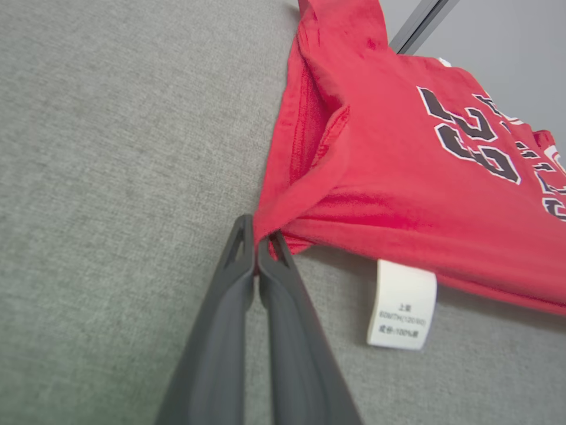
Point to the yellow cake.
not in frame
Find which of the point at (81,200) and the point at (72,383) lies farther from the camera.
the point at (81,200)
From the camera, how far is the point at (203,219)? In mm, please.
113 millimetres
